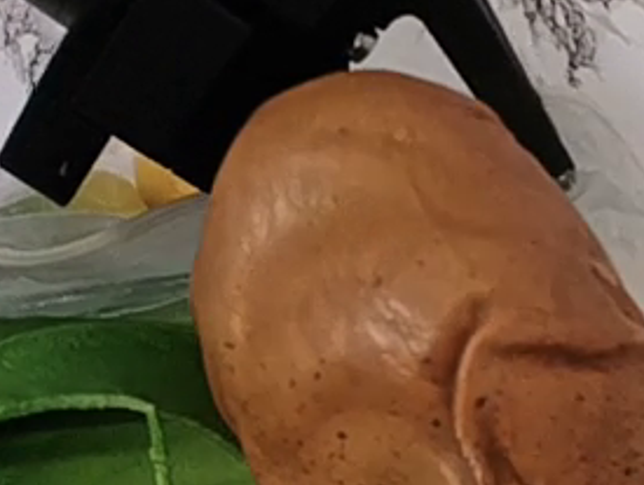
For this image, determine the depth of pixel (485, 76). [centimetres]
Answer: Approximately 14.6 cm.
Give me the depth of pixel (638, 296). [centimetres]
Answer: Approximately 23.9 cm.
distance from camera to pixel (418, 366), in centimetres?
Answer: Approximately 7.7 cm.
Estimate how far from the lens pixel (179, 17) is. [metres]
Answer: Approximately 0.101 m.
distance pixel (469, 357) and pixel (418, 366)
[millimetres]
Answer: Approximately 5 mm.
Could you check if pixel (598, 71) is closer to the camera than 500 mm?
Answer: Yes.
